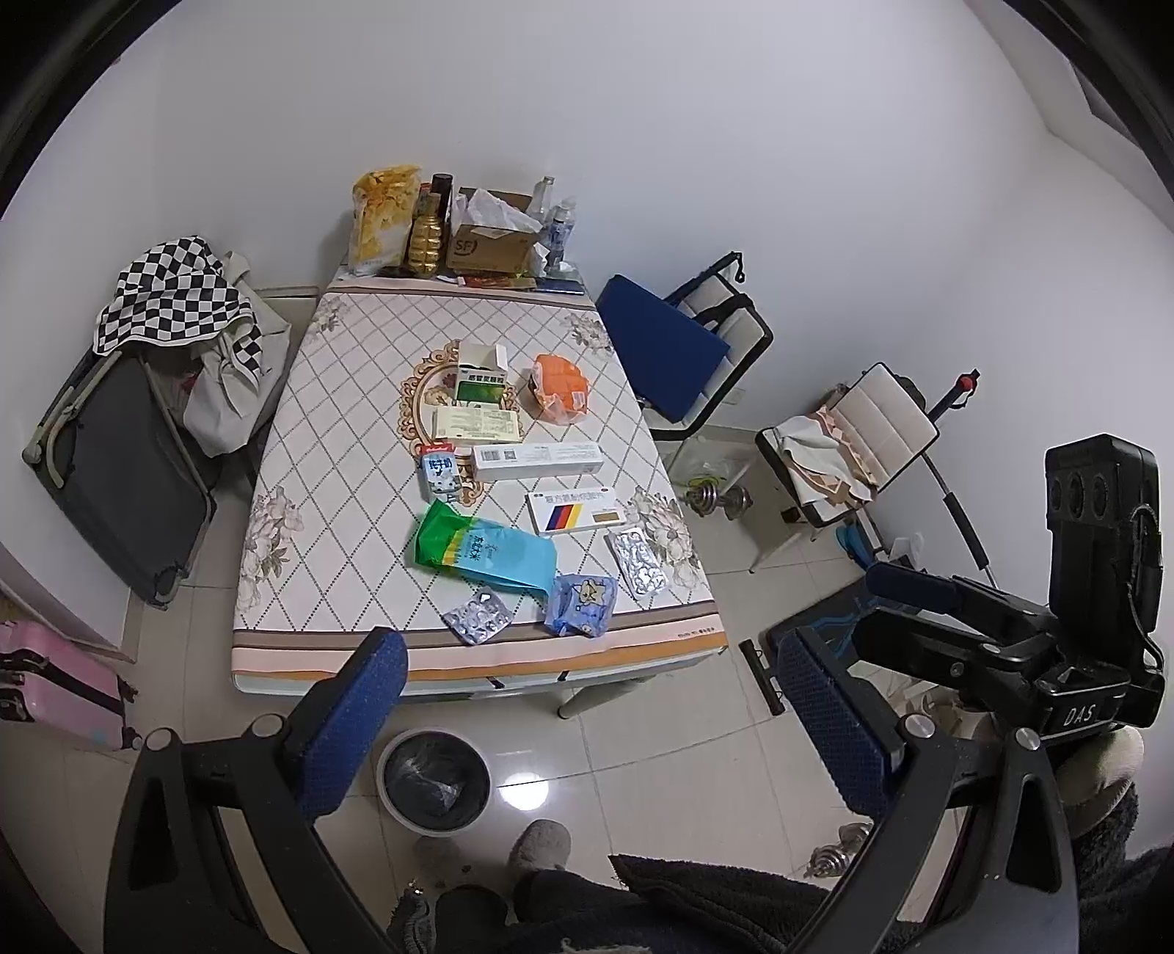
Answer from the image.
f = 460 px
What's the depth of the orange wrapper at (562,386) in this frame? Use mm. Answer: about 848mm
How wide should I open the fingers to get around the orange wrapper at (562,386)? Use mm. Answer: about 106mm
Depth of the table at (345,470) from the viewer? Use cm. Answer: about 62.4cm
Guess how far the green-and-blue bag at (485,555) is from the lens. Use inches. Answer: about 23.6in
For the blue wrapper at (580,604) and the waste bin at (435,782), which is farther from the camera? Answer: the waste bin
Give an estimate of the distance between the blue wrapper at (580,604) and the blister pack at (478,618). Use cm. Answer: about 14.4cm
